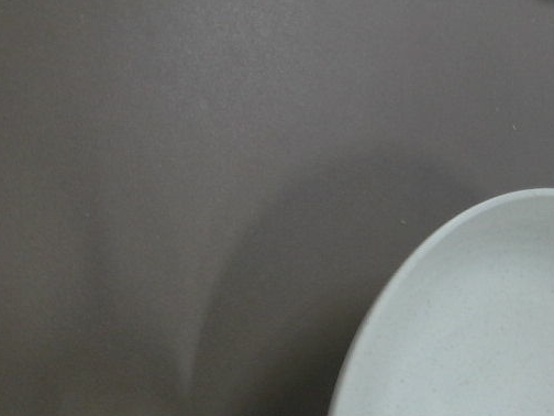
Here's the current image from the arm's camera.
What's the camera depth reading for the point at <167, 238> in cm? No need to be exact.
17
What's the camera depth reading for the point at <93, 330> in cm? No need to be exact.
16
What's the camera depth reading for the point at <236, 324> in cm? No need to be exact.
18
What's the camera depth reading for the point at <223, 243> in cm? No need to be exact.
18
What's the camera depth reading for the point at <68, 80> in cm? No need to be exact.
17
